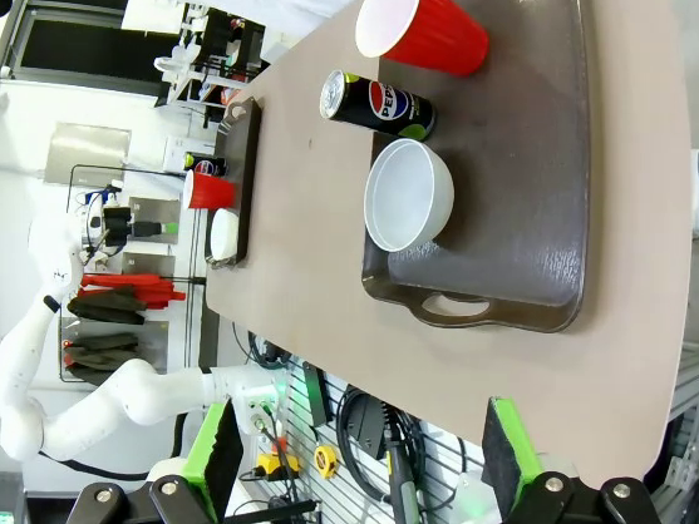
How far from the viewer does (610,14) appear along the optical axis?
30.1 cm

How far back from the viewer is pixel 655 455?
25.5 centimetres

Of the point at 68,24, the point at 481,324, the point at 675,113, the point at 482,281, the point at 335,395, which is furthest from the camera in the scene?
the point at 68,24

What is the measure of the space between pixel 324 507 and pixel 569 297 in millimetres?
797

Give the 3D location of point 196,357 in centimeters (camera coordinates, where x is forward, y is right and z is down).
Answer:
(461.1, -164.1, 101.7)

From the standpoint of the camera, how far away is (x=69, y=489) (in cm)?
391.7

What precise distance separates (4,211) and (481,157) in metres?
4.685

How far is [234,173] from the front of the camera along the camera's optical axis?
1.093 meters

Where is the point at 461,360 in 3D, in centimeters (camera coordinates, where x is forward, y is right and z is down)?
(43.1, 11.0, 9.6)

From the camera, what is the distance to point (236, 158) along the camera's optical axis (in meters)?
1.088

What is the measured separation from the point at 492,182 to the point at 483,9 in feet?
0.650

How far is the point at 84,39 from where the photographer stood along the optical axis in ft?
12.790

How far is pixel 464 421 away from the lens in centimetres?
41.8

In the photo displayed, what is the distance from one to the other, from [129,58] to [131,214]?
4287mm

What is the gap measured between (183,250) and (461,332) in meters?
4.530

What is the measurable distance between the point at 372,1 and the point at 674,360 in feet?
1.337

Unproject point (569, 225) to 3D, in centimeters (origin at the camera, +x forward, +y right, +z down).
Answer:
(34.1, 17.8, -3.2)

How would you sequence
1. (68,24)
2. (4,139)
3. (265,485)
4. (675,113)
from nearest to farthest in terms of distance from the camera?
1. (675,113)
2. (265,485)
3. (4,139)
4. (68,24)

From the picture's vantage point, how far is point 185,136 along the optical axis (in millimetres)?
4452

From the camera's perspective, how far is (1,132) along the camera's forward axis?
11.323 ft

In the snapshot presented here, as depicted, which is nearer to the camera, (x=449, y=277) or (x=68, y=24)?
(x=449, y=277)

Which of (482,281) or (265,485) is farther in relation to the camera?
(265,485)

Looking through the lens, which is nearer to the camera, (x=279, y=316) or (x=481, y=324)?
(x=481, y=324)
